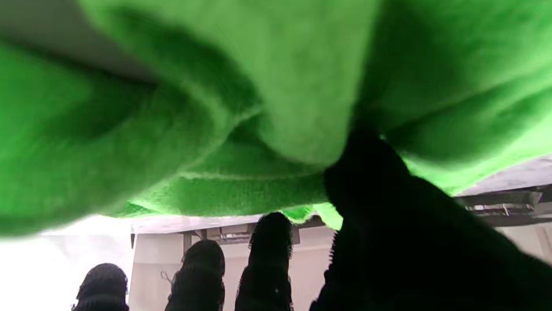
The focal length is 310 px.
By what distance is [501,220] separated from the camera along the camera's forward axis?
1.551 ft

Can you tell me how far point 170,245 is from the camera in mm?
538

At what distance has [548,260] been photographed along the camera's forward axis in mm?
444

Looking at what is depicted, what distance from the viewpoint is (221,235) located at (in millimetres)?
538

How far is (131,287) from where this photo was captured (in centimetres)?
49.7

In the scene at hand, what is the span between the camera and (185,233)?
54.9cm

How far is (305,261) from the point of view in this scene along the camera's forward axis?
19.60 inches

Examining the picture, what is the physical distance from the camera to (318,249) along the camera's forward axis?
50.0cm

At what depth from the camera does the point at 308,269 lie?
49.2 cm
